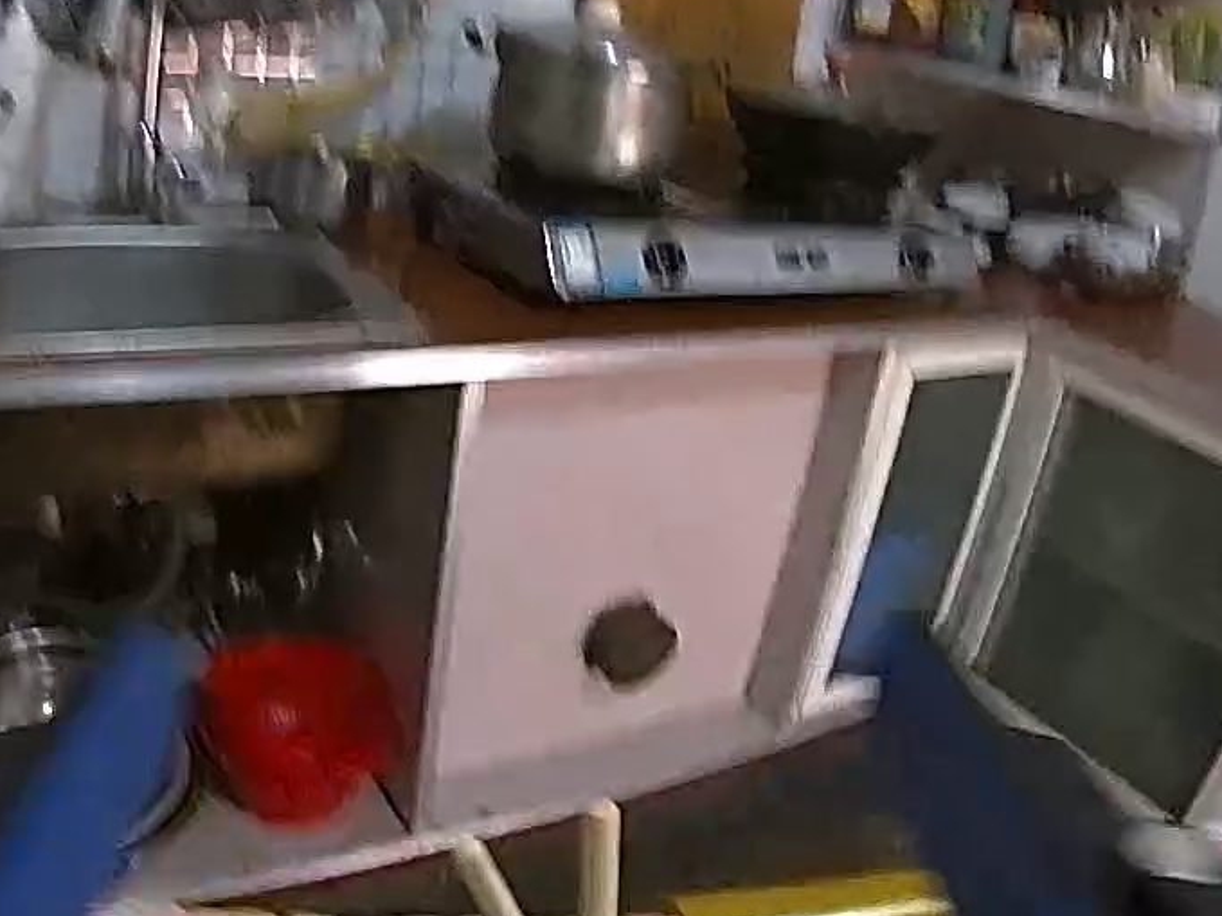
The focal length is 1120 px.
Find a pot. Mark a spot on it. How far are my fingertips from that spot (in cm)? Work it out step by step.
Where the fingertips would meet: pixel (514, 635), depth ≈ 13.1 cm
Pot: pixel (591, 105), depth ≈ 122.3 cm
Forward = object depth − fingertip depth = 122.3 − 13.1 = 109.2 cm
Right of the fingertips ≈ 8.3 cm
Down from the fingertips ≈ -30.3 cm
Distance = √(forward² + right² + down²) = √(109.2² + 8.3² + (-30.3)²) = 113.6 cm
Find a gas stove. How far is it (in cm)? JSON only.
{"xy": [551, 243], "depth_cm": 112.6}
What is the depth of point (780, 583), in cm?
148.8
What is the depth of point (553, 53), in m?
1.217
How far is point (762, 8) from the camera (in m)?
1.740
